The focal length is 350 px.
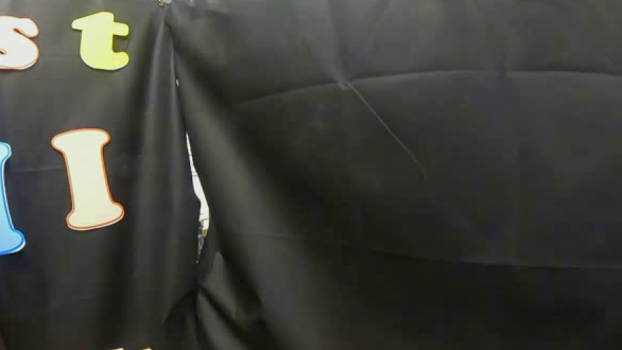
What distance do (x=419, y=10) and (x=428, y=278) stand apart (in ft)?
1.736

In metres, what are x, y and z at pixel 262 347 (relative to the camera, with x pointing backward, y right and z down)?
(-0.794, -0.103, 0.522)

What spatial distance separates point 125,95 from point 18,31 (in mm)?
422

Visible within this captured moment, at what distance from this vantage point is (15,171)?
58.5 cm

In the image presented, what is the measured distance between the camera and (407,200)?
0.573m

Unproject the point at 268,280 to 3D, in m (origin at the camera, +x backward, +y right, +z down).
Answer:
(-0.774, -0.096, 0.288)

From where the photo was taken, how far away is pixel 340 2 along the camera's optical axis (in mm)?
626

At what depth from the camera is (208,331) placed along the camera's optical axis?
0.906 metres

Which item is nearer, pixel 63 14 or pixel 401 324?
pixel 401 324

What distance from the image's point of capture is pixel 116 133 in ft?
2.748

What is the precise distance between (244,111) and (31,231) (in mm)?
635

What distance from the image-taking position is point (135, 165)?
34.42 inches

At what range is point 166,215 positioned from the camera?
919 millimetres

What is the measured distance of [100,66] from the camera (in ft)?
2.708

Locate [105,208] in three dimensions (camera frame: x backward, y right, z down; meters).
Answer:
(-0.774, -0.544, 0.092)

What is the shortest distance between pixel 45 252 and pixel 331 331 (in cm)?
73.1

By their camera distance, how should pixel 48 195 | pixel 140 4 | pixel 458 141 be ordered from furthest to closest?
pixel 140 4 > pixel 48 195 > pixel 458 141

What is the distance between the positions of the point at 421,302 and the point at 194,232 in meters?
0.707

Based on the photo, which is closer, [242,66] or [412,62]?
[412,62]

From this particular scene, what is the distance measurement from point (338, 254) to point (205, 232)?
515mm

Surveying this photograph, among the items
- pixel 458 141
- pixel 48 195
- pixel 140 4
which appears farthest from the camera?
pixel 140 4

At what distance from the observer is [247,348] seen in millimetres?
841

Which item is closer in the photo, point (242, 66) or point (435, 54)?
point (435, 54)
